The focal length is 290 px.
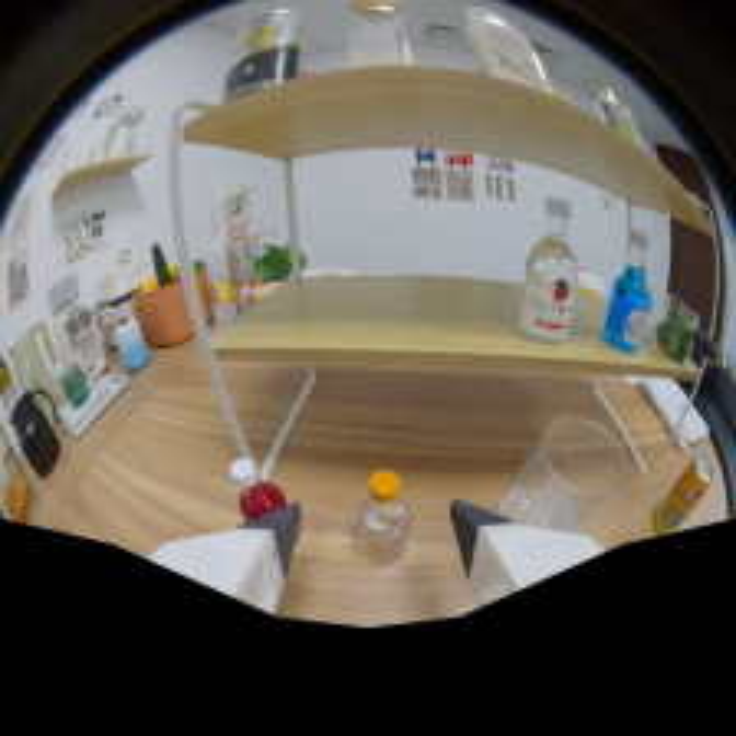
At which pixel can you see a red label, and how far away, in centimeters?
(550,277), 14.5 centimeters

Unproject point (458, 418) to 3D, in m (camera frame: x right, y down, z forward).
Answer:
(0.113, 0.061, 0.344)

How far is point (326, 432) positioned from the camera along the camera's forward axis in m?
0.335

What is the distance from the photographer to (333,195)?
5.496ft

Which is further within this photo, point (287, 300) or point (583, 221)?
point (583, 221)

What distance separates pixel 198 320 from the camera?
0.565 ft

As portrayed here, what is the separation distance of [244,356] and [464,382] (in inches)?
12.73

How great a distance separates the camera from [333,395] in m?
0.396

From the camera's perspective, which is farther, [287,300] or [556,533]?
[287,300]

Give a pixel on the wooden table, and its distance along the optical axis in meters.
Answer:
(412, 428), 0.333 meters

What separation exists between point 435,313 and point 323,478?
0.628ft

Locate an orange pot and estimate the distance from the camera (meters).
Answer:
(165, 313), 0.528 meters

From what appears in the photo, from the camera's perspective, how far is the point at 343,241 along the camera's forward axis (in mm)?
1841

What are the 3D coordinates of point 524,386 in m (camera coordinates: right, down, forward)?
(0.239, 0.025, 0.395)

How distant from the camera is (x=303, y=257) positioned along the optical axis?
4.303 ft

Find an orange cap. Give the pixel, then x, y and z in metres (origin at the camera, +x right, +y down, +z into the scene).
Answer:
[386, 484], at (0.010, 0.066, 0.156)

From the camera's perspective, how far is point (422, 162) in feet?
4.859

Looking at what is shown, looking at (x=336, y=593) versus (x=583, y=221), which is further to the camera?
(x=583, y=221)

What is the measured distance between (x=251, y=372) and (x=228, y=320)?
0.942 ft

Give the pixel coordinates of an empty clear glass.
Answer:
(563,474)

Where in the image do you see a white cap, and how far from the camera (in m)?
(241, 471), 0.163 m

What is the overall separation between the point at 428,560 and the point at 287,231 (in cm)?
217.3

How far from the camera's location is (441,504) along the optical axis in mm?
241
